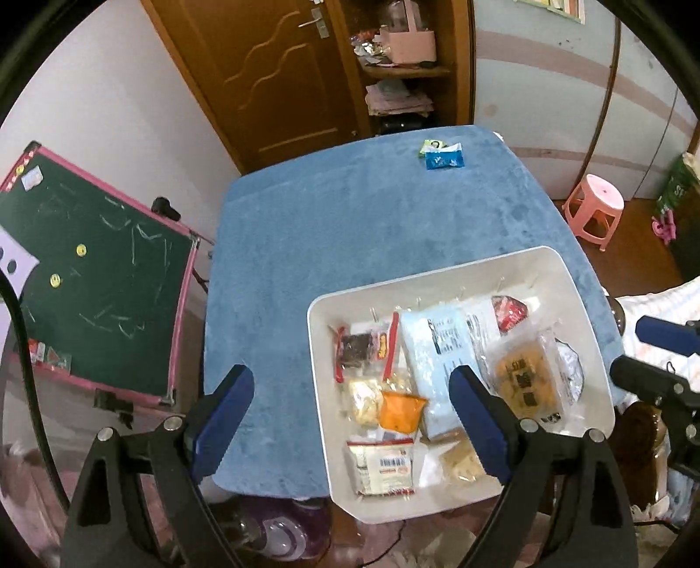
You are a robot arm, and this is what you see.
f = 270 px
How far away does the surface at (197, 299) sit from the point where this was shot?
I'd estimate 1.096 m.

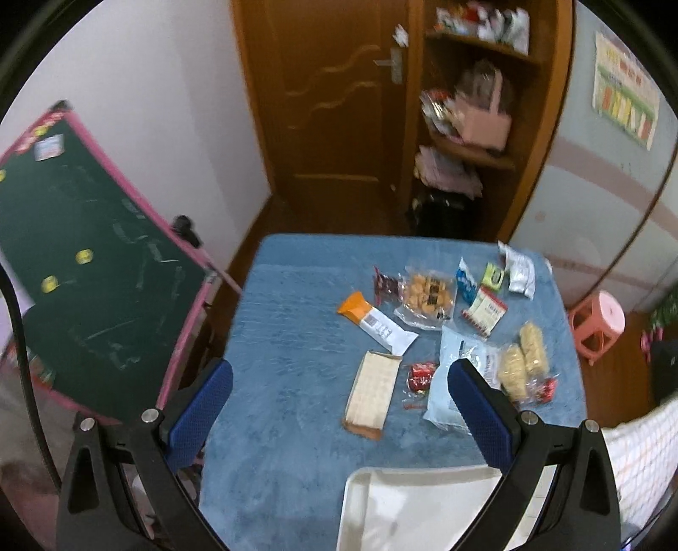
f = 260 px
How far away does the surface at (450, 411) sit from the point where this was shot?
I'd estimate 0.300 m.

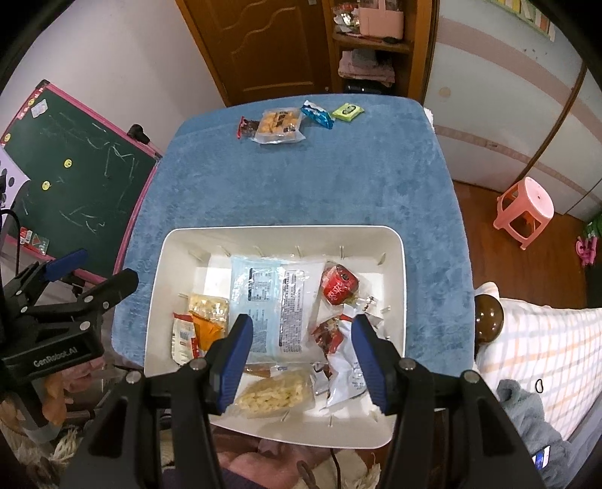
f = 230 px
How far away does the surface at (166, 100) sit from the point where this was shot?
I'd estimate 0.904 m.

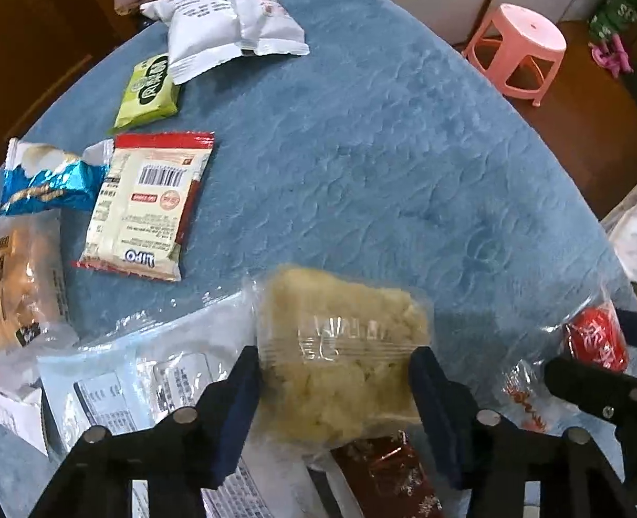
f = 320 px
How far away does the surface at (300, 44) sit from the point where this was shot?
I'd estimate 0.176 m.

